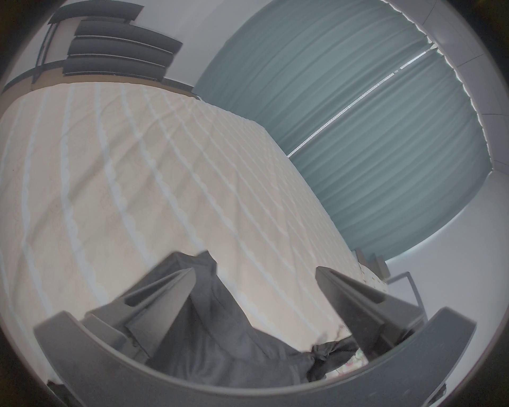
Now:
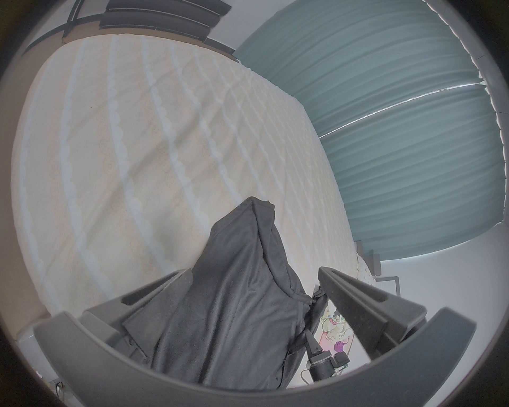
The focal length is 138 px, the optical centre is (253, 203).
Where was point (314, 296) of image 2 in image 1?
[315, 347]
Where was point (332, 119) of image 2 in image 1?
[297, 134]
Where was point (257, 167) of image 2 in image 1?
[187, 207]
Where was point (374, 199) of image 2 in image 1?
[360, 202]
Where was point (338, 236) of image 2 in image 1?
[331, 255]
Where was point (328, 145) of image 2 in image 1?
[300, 161]
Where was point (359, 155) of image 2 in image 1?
[333, 162]
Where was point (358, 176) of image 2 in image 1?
[338, 183]
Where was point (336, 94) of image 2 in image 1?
[296, 109]
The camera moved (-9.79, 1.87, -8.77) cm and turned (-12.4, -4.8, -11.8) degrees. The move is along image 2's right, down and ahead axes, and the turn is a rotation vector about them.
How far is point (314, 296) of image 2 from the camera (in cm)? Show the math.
In image 1: (315, 347)
Lens distortion: too large to triangulate
Estimated depth ≈ 36.9 cm
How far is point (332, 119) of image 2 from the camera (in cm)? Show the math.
In image 1: (297, 134)
Lens distortion: too large to triangulate
Estimated depth ≈ 111.5 cm
